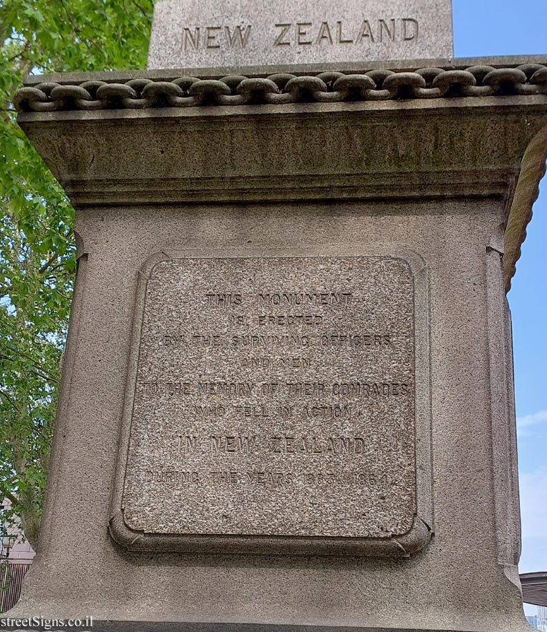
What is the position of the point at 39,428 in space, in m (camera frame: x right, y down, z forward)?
(-4.44, 2.14, 15.42)

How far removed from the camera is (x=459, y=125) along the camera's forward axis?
3.64m

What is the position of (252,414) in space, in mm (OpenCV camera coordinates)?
(-88, 417, 3455)

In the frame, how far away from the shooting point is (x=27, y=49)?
12.2m

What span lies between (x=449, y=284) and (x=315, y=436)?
36.5 inches

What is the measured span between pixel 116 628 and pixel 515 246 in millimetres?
3093

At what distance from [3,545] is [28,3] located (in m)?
25.8

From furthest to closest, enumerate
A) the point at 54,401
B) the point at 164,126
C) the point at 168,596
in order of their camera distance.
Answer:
the point at 54,401
the point at 164,126
the point at 168,596

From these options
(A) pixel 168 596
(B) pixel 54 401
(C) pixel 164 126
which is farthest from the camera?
(B) pixel 54 401

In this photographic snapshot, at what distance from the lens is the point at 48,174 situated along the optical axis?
10.1 meters

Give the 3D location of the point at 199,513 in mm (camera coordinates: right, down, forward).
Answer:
(-302, 805, 3320)

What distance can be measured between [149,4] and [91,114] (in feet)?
21.9

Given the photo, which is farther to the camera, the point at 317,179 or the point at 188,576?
the point at 317,179

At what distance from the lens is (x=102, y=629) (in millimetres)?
3112

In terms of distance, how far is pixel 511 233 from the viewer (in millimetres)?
4638

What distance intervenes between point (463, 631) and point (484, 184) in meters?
1.94

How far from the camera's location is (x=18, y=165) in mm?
8796

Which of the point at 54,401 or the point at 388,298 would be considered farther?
the point at 54,401

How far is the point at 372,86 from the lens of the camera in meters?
3.61

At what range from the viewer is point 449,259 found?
368 cm

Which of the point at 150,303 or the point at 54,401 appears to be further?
the point at 54,401

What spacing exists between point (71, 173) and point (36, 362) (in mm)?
10224

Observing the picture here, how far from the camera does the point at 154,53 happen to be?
4252mm
